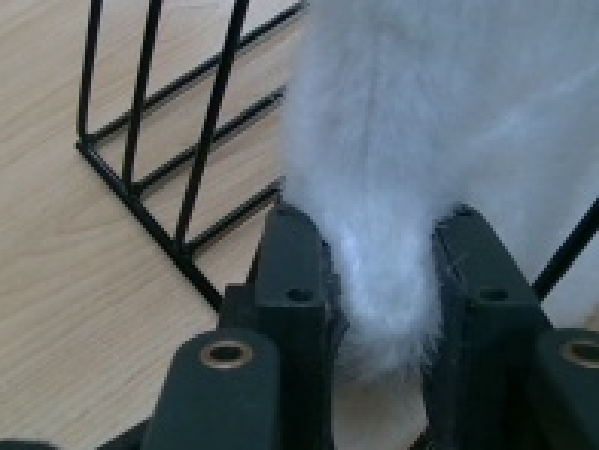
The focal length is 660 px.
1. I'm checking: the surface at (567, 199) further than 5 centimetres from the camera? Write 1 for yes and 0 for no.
1
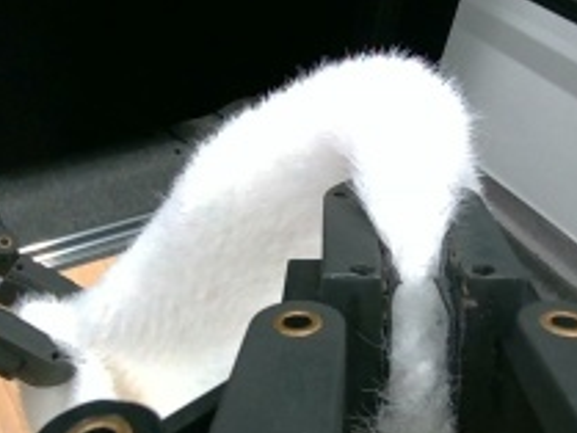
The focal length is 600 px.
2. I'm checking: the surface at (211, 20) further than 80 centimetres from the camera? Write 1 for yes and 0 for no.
1
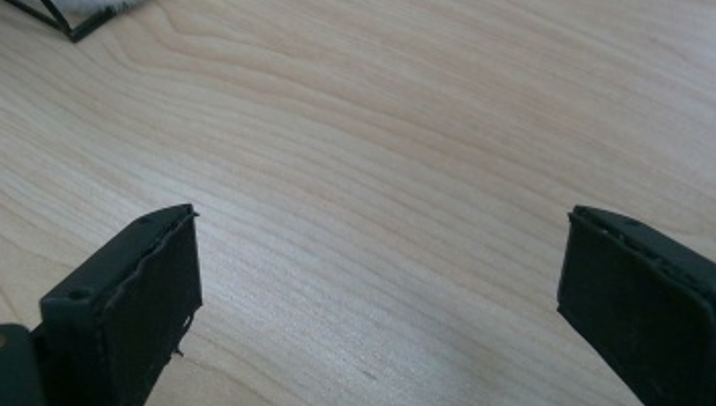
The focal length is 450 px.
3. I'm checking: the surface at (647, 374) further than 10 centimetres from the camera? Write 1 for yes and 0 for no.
0
